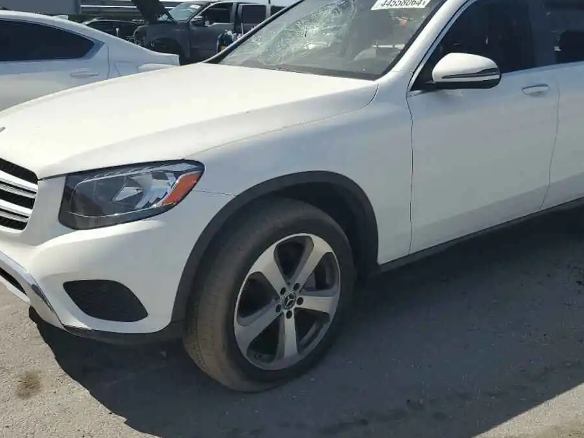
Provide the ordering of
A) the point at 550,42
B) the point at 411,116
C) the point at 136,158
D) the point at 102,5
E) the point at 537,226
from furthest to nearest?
the point at 102,5 → the point at 537,226 → the point at 550,42 → the point at 411,116 → the point at 136,158

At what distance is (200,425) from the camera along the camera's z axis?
288cm

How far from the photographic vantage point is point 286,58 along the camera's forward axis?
12.9ft

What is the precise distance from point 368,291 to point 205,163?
176 cm

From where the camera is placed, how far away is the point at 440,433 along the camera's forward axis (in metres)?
2.81

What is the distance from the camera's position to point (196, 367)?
10.8 feet

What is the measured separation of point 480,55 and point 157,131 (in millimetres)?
1783

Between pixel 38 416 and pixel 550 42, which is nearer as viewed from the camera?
pixel 38 416

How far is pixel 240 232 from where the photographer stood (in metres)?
2.83

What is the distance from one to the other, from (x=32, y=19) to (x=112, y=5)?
1557 inches

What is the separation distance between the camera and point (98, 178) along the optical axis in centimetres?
266

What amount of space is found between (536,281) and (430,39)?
1.71m

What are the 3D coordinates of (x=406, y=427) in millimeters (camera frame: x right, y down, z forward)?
(451, 817, 2849)

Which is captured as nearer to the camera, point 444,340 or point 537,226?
point 444,340

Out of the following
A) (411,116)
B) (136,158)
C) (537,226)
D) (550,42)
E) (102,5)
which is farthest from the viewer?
(102,5)

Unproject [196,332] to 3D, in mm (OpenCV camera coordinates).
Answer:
(-369, 440, 2853)

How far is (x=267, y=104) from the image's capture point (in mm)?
3043

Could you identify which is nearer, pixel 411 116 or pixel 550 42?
pixel 411 116

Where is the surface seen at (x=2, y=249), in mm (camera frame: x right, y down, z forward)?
(-1141, 119, 2907)

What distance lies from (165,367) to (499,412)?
4.82ft

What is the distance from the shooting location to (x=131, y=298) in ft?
8.81

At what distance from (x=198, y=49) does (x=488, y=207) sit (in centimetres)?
1404

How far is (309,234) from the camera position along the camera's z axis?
9.94 ft
